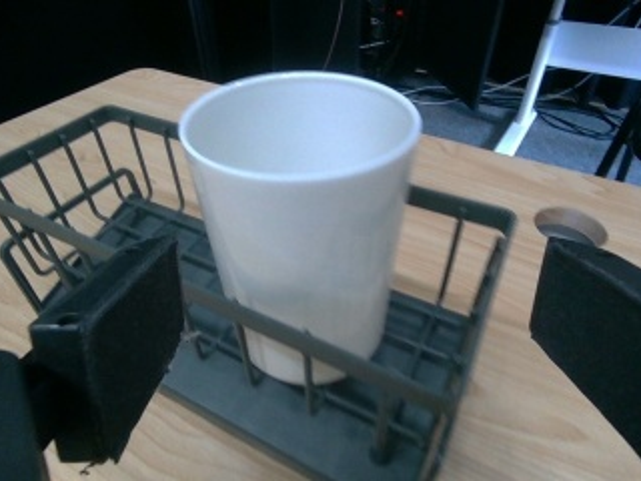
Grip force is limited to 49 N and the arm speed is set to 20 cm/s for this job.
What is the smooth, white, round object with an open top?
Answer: It is a plain white cup.
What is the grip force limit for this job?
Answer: 49 N
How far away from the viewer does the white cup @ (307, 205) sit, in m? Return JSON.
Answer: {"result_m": 0.113}
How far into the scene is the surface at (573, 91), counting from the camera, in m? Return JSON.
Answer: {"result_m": 1.763}
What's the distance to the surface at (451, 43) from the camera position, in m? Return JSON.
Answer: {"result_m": 1.671}
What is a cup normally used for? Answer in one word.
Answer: Drinking
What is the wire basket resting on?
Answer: The basket is resting on a wooden table.
